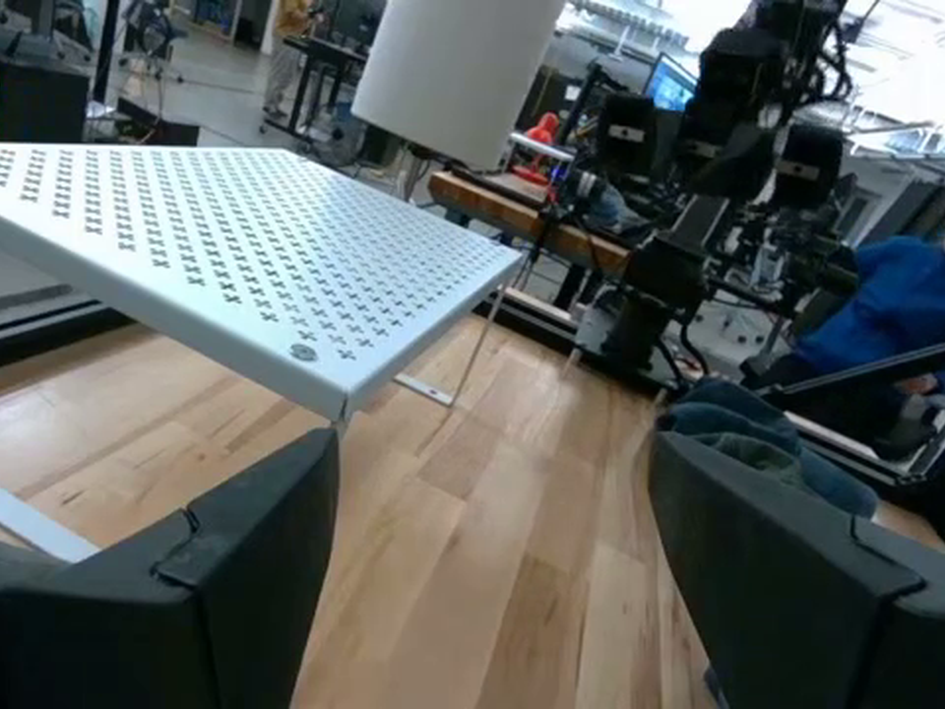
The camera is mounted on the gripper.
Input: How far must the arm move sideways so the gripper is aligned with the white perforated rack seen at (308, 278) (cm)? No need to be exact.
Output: My estimate is 7 cm left.
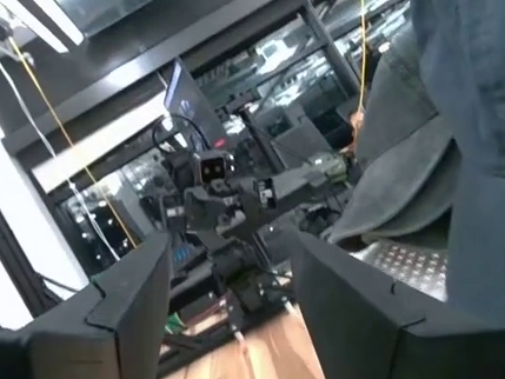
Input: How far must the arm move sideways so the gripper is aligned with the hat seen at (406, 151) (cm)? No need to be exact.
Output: My estimate is 15 cm right.
